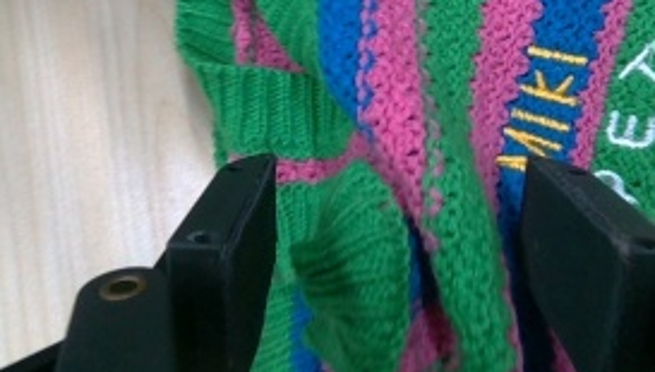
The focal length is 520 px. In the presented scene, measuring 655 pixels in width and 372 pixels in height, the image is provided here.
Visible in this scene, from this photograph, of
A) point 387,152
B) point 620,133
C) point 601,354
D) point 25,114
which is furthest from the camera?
point 25,114

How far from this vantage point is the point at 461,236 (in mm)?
82

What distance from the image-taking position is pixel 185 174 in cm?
15.7

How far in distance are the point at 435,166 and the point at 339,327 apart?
0.033 metres

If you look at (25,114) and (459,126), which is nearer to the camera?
(459,126)

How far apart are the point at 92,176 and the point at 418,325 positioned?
0.120 meters

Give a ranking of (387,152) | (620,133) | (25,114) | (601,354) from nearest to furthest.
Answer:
(601,354) → (387,152) → (620,133) → (25,114)

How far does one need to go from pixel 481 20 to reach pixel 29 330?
0.494ft

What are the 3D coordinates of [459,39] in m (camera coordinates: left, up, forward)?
(-0.031, 0.035, 0.121)

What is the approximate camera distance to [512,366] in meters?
0.080

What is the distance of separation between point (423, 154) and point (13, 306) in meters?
0.136

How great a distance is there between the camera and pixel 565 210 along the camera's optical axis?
0.079 metres

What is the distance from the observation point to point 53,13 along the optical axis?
0.188 metres

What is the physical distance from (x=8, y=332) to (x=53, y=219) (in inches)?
1.34

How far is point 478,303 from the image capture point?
8.0 cm

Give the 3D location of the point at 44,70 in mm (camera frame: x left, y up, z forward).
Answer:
(98, 40, 182)

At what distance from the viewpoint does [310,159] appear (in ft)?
0.393

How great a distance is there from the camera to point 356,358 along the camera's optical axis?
9.0 cm

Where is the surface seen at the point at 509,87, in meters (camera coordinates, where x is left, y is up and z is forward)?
(-0.043, 0.023, 0.120)

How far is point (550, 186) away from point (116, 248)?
12.3 centimetres

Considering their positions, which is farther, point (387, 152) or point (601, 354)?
point (387, 152)

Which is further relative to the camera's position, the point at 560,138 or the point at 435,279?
the point at 560,138

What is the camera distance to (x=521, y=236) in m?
0.096
